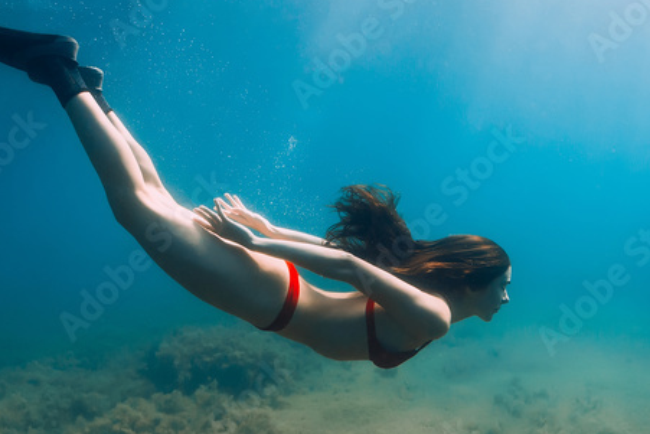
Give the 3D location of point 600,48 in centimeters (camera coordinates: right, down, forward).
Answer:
(2757, -1687, 6465)

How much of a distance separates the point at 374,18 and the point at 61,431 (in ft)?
127

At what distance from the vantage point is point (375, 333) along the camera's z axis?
3.70 m

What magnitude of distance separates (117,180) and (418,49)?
56120 mm

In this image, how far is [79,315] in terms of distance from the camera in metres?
26.5

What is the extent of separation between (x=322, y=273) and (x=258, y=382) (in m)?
9.58

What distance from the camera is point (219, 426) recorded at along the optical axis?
9665 mm

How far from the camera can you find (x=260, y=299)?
3.69 meters

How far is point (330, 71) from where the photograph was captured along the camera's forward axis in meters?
64.7

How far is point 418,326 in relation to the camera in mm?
3339

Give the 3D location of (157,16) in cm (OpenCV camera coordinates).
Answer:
(-938, -1096, 3308)

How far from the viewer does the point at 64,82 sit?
4.15 m

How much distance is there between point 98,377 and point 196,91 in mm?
52529

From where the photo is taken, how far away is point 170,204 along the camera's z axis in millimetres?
3849

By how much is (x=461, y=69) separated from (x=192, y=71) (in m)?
31.6

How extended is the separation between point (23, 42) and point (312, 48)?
157ft

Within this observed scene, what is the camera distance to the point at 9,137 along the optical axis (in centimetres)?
6210

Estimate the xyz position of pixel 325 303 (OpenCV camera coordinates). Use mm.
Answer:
(-17, 569, 3844)
